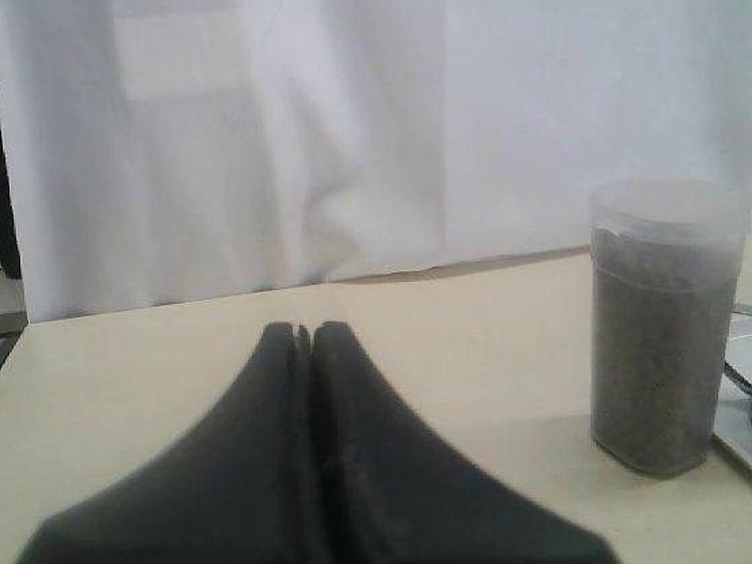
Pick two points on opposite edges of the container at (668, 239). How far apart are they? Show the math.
True span ≈ 18.6 cm
Opposite edges: (671, 180), (671, 473)
Span in the image = 473 - 180 = 293 px
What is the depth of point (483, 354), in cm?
58.3
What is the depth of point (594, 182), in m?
0.735
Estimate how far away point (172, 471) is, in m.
0.067
